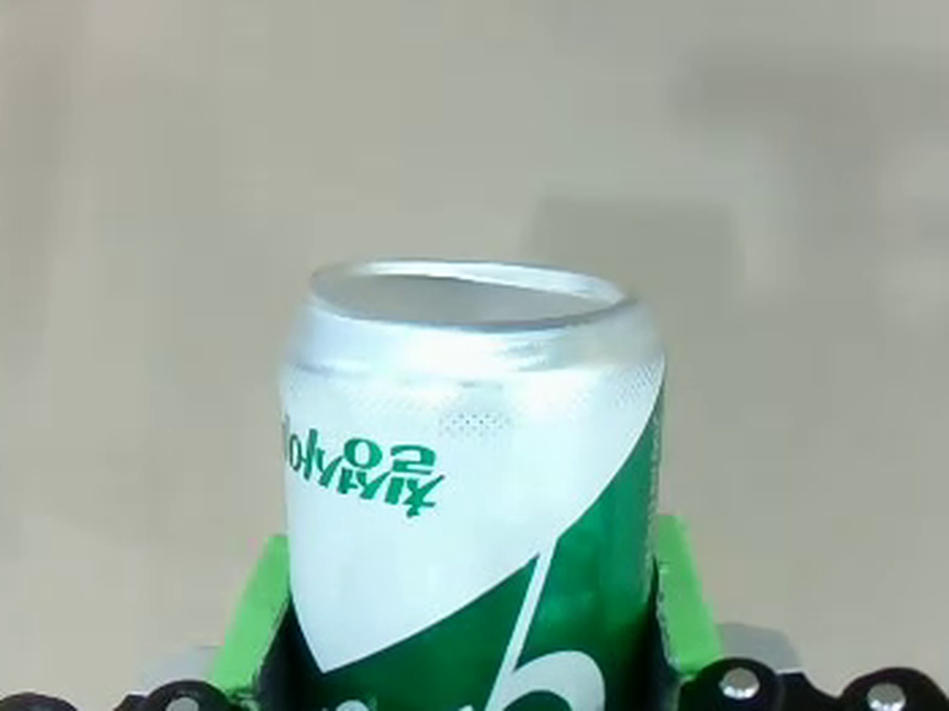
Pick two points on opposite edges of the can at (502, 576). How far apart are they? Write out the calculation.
Physical span ≈ 4.5 cm
Edges: (291, 576), (649, 576)
Span in the image = 649 - 291 = 358 px
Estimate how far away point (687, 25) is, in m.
0.25
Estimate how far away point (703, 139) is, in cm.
24.8
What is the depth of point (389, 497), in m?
0.11
